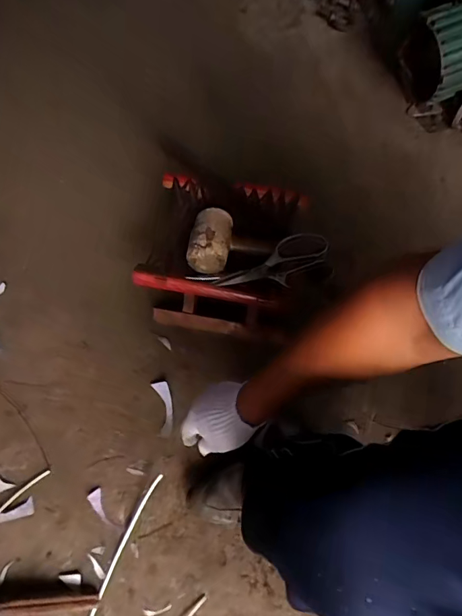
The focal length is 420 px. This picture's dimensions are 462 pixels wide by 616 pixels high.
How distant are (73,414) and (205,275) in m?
0.393

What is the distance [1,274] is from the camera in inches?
37.18

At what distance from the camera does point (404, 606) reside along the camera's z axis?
0.893 ft

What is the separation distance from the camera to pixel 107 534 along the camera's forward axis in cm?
73.1

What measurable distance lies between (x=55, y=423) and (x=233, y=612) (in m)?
0.457

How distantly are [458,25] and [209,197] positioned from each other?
579mm

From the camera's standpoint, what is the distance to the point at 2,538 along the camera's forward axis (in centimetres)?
73.7

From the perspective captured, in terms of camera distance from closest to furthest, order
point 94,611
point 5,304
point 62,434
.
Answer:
point 94,611 → point 62,434 → point 5,304

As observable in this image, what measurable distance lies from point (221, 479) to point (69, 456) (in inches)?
11.72

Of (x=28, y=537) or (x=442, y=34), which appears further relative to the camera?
(x=442, y=34)

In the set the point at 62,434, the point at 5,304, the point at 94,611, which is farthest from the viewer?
the point at 5,304

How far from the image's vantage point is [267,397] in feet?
1.630

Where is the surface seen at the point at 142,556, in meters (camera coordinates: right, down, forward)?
(-0.151, 0.423, 0.719)

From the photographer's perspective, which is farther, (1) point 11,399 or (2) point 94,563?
(1) point 11,399

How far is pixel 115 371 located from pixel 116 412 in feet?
0.274

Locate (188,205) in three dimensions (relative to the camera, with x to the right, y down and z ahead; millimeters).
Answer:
(-78, -189, 781)

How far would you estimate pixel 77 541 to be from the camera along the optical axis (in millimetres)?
729

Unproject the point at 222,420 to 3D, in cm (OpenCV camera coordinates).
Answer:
(-1.0, 14.0, 52.4)

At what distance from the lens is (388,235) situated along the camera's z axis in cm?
102.2

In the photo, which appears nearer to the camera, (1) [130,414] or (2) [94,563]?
(2) [94,563]

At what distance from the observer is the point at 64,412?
0.828 metres

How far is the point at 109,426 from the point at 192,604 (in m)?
0.332

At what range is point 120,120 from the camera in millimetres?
1098
